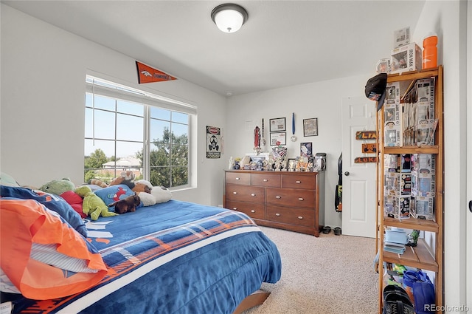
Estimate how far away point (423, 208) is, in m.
1.48
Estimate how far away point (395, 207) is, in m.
1.55
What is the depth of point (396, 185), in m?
1.57
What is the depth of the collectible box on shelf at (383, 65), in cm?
174.5
